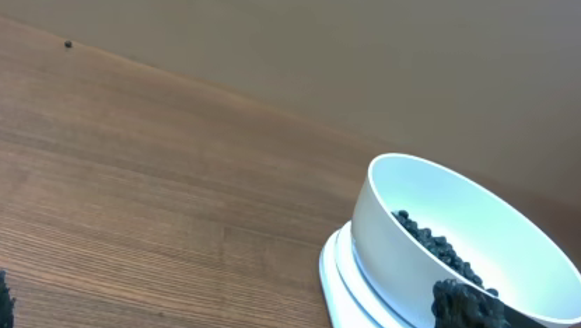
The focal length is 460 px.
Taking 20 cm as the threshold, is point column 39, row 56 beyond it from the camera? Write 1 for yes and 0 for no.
1

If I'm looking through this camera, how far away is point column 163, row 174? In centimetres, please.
Depth: 40.2 cm.

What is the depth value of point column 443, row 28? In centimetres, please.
Roughly 61.2 cm from the viewpoint.

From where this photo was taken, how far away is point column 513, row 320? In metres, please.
0.082 m from the camera.

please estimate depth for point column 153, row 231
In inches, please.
Approximately 13.4 in.

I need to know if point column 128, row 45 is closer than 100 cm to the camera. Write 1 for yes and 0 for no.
1

